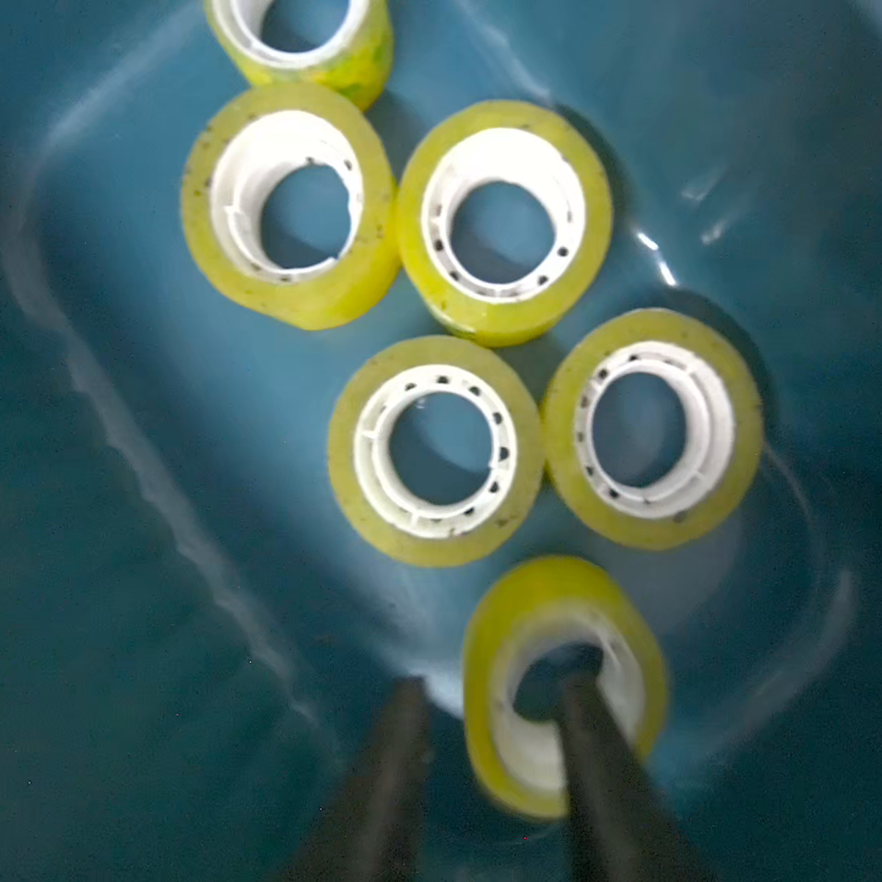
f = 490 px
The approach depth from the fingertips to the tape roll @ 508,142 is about 6.4 centimeters.
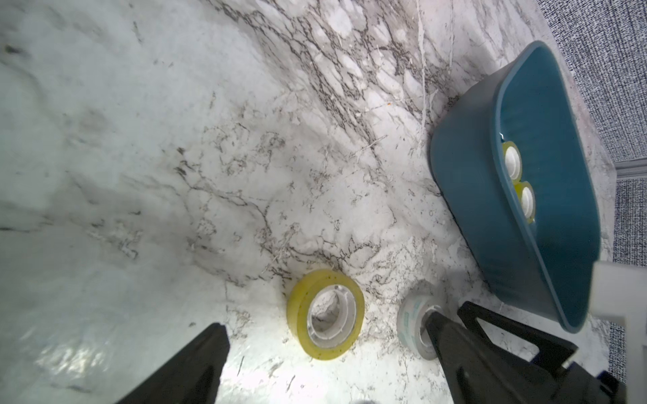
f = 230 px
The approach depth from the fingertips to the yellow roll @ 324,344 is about 2.4 centimeters.
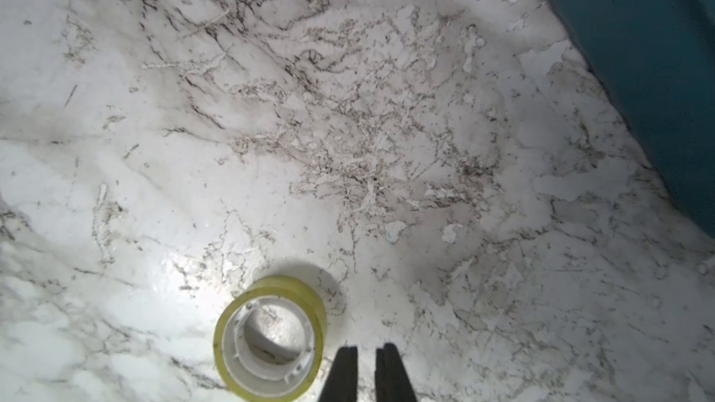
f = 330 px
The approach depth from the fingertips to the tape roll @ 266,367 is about 2.9 centimeters.
